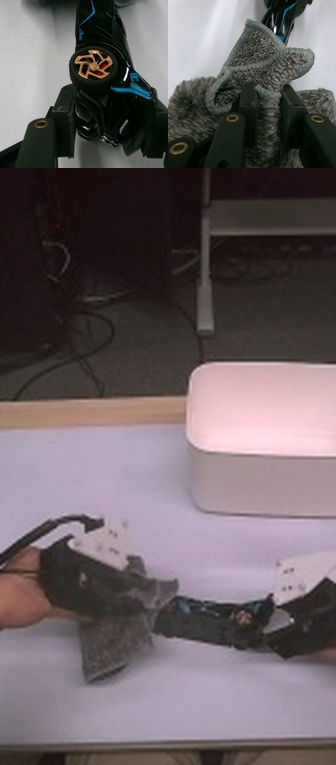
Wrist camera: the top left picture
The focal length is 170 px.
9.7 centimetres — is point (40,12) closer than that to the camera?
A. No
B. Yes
A.
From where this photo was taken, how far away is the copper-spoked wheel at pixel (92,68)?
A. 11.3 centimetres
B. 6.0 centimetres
B.
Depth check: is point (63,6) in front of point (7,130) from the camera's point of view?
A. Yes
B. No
B.
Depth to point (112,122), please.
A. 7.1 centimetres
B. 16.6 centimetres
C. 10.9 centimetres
A.
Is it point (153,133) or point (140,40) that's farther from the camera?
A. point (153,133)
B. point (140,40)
B.
